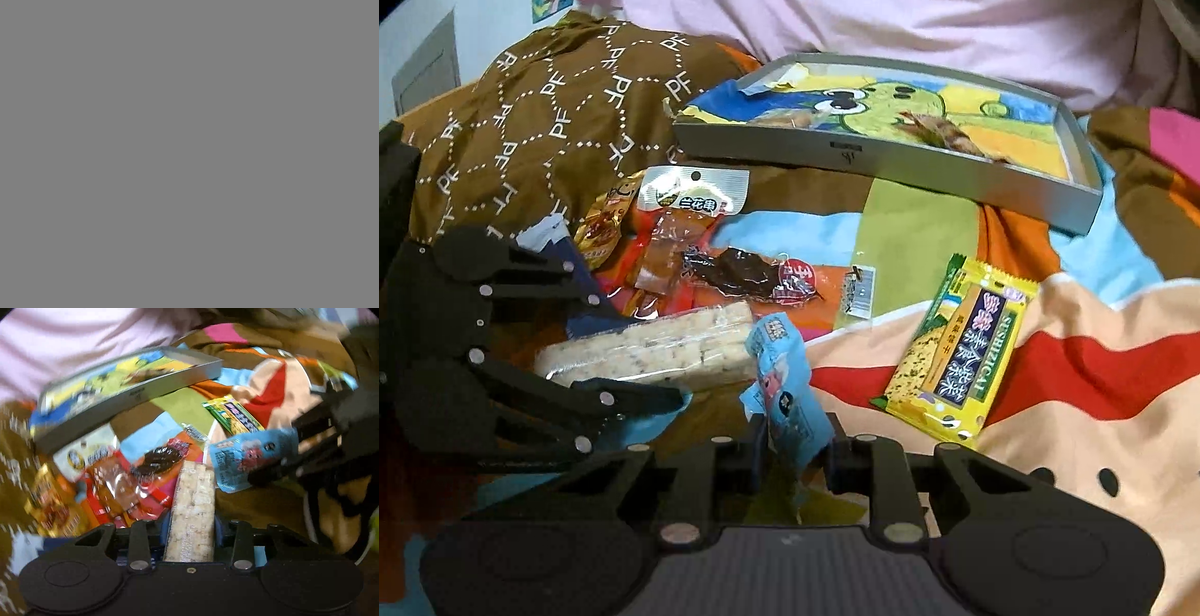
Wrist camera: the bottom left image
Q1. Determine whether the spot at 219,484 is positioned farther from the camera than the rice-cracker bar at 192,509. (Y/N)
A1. Y.

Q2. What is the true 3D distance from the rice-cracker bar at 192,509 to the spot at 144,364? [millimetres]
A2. Around 405 mm.

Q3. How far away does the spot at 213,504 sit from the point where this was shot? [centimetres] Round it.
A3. Looks like 14 cm.

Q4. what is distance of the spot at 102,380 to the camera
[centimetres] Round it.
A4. It's roughly 33 cm from the lens.

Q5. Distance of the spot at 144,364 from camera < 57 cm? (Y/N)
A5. Y.

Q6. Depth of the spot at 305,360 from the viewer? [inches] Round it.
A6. Depth: 10 in.

